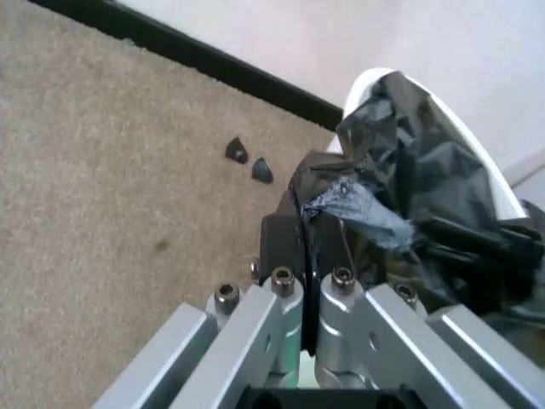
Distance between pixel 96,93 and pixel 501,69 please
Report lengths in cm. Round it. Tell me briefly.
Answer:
Roughly 84cm in a straight line.
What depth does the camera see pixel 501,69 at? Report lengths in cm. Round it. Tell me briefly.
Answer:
Looks like 63cm.
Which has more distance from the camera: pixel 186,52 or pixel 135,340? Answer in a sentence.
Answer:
Pixel 186,52 is further away.
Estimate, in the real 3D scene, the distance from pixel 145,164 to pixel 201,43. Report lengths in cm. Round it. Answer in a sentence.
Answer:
It's about 23cm.
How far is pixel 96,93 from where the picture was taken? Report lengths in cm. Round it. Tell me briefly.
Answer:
About 45cm.
